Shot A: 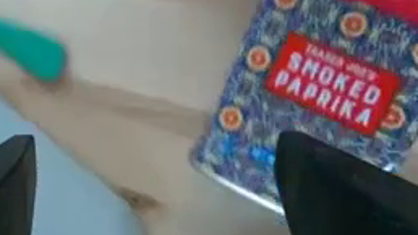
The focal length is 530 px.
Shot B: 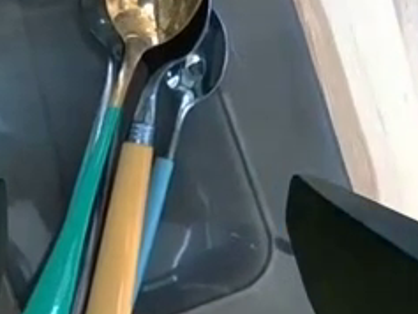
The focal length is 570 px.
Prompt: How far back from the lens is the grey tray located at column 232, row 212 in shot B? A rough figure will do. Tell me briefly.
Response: Maybe 11in.

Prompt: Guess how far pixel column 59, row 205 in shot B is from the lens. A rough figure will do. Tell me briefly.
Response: Somewhere near 10in.

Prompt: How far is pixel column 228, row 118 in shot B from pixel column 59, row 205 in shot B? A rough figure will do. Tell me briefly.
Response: 3in or so.

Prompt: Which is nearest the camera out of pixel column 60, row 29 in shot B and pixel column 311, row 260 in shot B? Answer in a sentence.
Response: Pixel column 311, row 260 in shot B is nearer the lens.

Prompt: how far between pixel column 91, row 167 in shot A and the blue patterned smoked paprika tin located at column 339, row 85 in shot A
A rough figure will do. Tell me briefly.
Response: I get 5in.

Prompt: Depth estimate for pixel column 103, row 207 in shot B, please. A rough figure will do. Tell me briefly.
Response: It's roughly 9in from the lens.

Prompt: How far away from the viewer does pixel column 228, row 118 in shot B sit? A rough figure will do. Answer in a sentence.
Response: The camera is 11in from pixel column 228, row 118 in shot B.

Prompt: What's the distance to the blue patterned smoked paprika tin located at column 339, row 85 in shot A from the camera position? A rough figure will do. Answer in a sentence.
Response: The blue patterned smoked paprika tin located at column 339, row 85 in shot A sits about 7in away.

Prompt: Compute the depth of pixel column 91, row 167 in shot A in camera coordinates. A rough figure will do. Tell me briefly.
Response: 10in, roughly.

